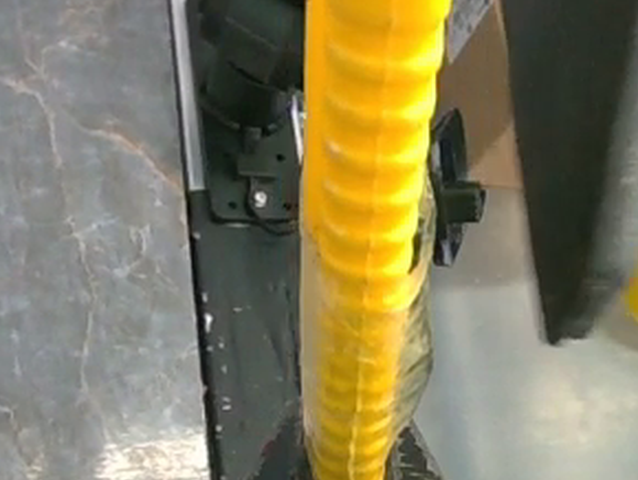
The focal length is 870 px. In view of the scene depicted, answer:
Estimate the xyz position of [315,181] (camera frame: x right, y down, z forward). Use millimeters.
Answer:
(0, -5, 75)

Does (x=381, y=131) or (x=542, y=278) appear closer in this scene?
(x=381, y=131)

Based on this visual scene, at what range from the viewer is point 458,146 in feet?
2.238

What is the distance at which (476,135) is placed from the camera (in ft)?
2.182

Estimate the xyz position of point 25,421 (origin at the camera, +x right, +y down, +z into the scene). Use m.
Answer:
(-0.175, 0.109, 0.514)

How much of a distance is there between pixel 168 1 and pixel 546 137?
24.64 inches

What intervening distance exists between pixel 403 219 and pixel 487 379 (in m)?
0.571

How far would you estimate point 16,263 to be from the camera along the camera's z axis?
1.828 feet

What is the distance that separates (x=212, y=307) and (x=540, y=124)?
48.9 centimetres

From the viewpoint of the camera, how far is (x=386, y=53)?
6.5 centimetres

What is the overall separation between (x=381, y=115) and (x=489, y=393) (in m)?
0.578

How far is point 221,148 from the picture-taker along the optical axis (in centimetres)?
62.8

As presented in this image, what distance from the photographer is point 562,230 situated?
0.094 metres

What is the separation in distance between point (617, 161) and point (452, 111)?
0.622 meters

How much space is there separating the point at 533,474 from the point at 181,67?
39.7 cm

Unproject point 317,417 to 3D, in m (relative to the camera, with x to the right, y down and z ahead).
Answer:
(0.000, 0.020, 0.095)

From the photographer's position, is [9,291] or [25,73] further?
[25,73]

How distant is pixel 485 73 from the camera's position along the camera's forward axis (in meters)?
0.657

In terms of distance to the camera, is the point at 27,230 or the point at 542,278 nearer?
the point at 542,278

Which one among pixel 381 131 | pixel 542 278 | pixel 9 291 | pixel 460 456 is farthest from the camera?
pixel 460 456

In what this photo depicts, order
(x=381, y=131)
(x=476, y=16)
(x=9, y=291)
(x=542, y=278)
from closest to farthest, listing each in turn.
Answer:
(x=381, y=131) < (x=542, y=278) < (x=9, y=291) < (x=476, y=16)

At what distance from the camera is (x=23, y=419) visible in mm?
515

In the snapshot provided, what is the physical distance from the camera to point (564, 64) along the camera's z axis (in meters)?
0.105
